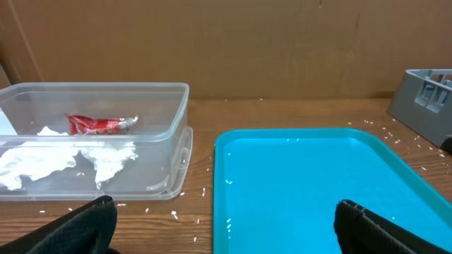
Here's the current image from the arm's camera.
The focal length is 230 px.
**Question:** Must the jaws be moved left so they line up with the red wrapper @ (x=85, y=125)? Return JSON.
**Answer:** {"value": true}

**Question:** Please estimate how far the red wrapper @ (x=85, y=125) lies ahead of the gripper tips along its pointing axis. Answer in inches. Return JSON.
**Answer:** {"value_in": 11.6}

